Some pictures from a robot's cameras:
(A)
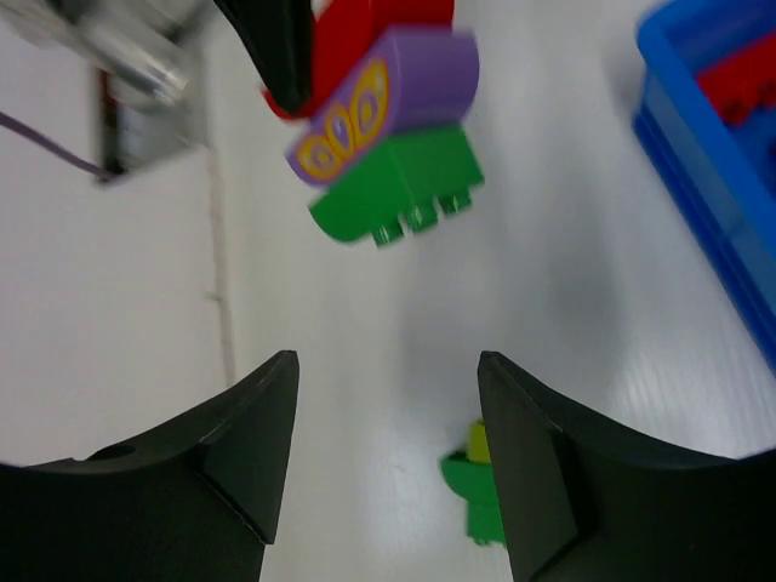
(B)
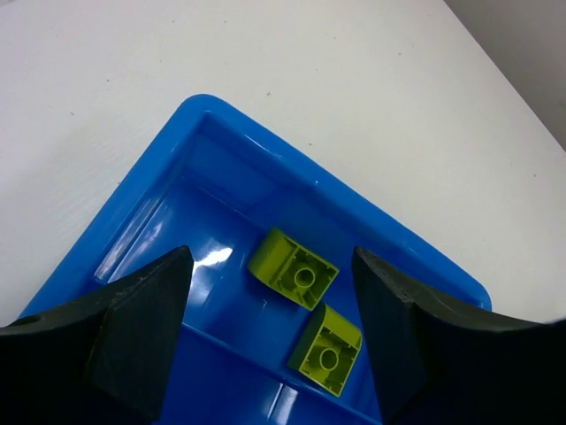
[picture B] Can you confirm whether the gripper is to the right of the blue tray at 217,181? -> Yep.
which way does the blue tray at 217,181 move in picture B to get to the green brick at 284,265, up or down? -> down
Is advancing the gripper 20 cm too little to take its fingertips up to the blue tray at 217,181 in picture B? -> Nope.
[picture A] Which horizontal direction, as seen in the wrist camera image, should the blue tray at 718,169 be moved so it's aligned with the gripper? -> left
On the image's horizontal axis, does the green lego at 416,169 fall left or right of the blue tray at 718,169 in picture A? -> left
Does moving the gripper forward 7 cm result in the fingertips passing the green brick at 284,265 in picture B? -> Yep.
